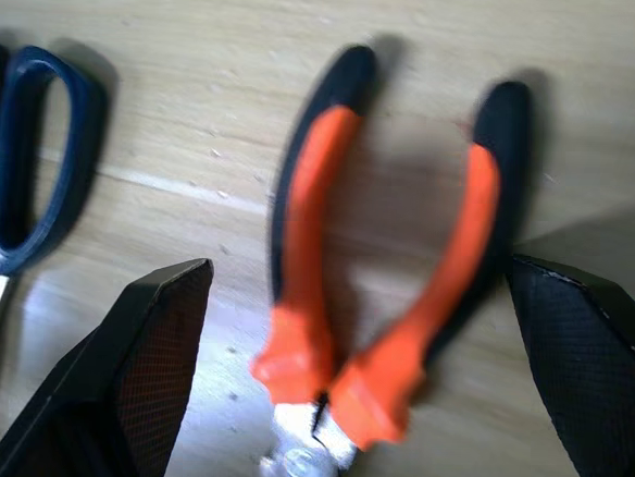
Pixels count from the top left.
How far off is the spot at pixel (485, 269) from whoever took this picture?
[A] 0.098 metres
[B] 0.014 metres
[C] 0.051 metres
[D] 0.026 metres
A
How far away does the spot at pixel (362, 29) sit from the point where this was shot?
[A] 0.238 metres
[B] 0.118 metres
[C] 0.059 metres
B
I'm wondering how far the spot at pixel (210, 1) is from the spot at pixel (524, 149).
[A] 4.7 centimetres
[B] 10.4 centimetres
B
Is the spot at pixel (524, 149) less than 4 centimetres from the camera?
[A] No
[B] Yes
A
